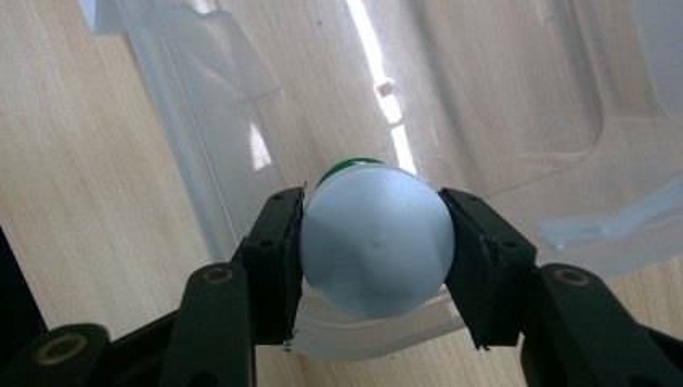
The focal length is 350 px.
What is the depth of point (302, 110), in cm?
18.4
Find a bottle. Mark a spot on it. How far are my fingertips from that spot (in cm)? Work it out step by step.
Where the fingertips would meet: pixel (368, 213), depth ~ 11.2 cm
Bottle: pixel (374, 242), depth ~ 8.2 cm
Ahead = object depth - fingertip depth = 8.2 - 11.2 = -3.0 cm
Right of the fingertips ~ -0.1 cm
Down from the fingertips ~ 0.5 cm
Total distance = sqrt(ahead**2 + right**2 + down**2) = sqrt((-3.0)**2 + (-0.1)**2 + 0.5**2) = 3.0 cm
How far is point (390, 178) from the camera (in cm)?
8.3
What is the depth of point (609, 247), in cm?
18.9
